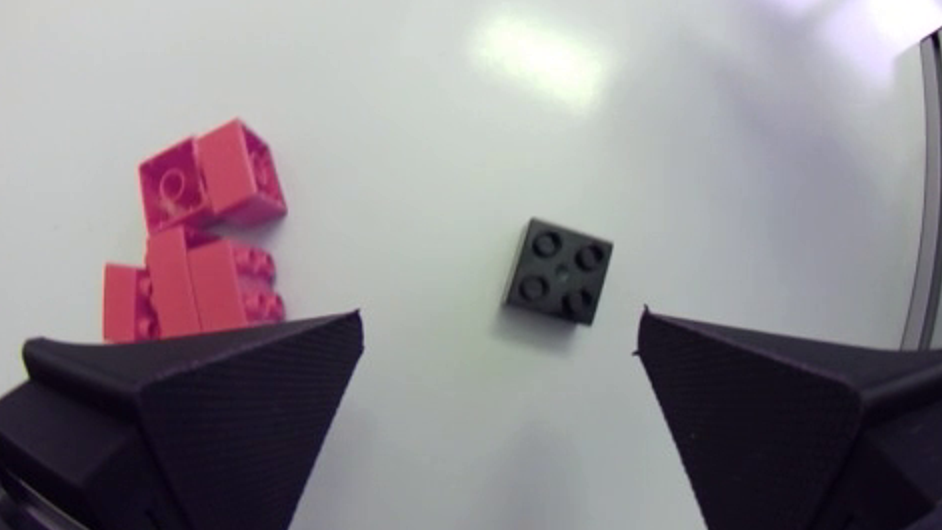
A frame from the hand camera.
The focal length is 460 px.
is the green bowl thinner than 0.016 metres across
I can't find the green bowl in this picture.
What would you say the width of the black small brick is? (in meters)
0.031 metres.
